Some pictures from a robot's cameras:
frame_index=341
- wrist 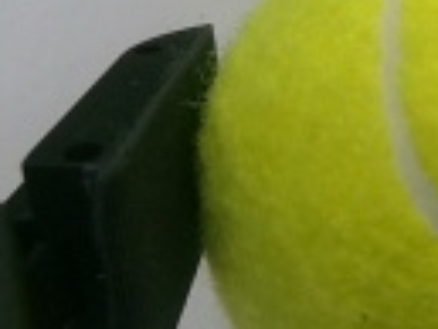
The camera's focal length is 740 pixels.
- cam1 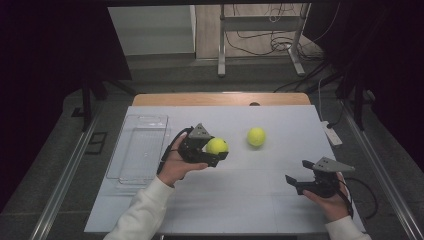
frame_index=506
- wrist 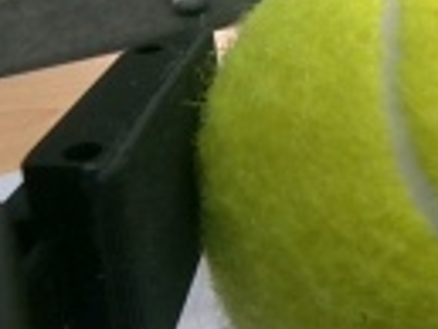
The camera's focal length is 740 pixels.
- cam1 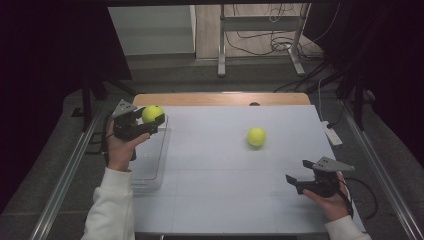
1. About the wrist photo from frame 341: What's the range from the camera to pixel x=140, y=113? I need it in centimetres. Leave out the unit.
8.9
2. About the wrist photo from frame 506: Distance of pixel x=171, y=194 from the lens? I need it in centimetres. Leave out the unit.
9.4
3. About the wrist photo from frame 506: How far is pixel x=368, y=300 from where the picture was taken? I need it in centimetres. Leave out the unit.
7.7
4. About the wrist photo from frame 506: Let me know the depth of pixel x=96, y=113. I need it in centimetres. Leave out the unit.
9.1
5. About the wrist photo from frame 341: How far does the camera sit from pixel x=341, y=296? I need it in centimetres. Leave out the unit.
7.9
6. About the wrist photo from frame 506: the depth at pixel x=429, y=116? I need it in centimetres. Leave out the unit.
7.2
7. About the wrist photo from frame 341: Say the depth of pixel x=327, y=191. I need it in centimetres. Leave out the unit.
7.9
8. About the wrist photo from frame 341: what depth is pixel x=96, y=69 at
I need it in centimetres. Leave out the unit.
28.1
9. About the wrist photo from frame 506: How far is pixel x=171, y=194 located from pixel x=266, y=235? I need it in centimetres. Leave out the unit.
1.4
